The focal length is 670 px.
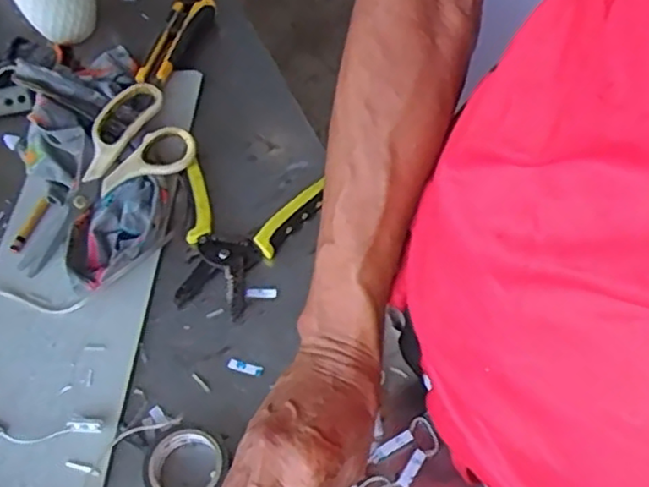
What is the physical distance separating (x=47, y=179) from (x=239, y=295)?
200 millimetres

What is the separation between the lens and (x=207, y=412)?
1.538 ft

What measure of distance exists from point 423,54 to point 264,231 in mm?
206

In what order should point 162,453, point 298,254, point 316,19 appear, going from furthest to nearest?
point 316,19 → point 298,254 → point 162,453

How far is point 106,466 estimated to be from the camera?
1.452 ft

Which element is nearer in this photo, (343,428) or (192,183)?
(343,428)

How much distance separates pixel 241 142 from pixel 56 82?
17.6 centimetres

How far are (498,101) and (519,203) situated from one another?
0.061 metres

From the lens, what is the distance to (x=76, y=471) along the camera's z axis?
0.442 meters

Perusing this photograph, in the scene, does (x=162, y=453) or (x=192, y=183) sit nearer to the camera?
(x=162, y=453)

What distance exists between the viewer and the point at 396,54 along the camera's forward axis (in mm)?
389

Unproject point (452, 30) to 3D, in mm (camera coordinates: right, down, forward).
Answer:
(75, -125, 399)

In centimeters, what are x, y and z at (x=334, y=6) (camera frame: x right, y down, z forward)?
(2.8, -69.3, 197.4)

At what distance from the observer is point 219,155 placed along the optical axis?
1.974ft

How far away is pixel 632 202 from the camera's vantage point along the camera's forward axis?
0.243 m

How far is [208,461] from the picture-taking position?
45.6cm

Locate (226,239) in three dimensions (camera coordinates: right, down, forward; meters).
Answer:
(-0.080, -0.003, 0.541)

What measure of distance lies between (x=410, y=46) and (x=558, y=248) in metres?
0.180

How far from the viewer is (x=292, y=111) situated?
25.03 inches

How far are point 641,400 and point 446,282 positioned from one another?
0.096m

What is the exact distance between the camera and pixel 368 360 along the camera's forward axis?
40.9 cm

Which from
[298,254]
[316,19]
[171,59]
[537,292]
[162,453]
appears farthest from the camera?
[316,19]

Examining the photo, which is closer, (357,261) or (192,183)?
(357,261)
